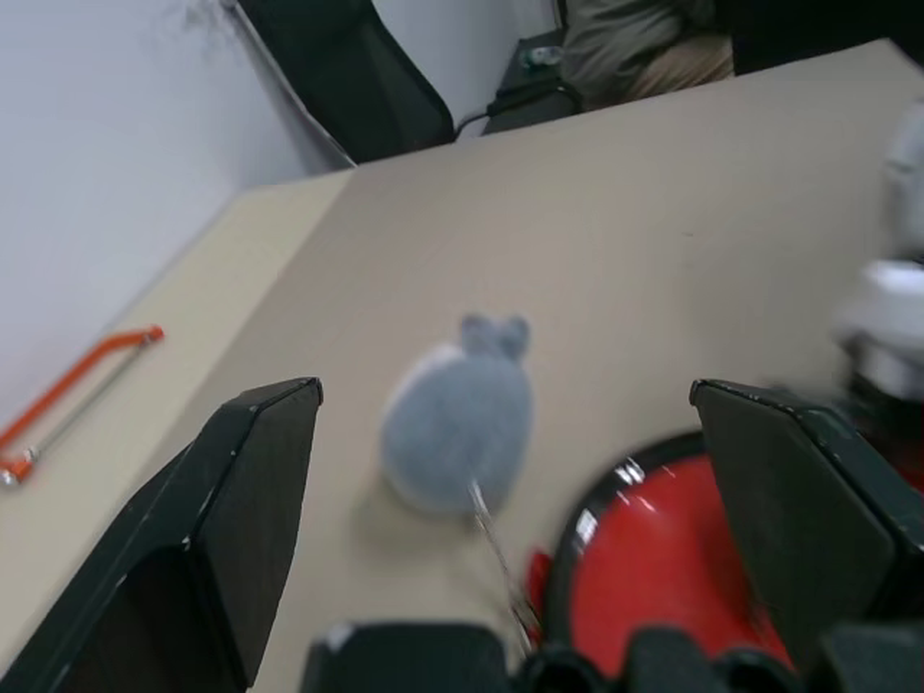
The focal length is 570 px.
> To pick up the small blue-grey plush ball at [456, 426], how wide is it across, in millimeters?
Approximately 67 mm
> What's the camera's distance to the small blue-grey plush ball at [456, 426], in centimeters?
Approximately 25.0 cm
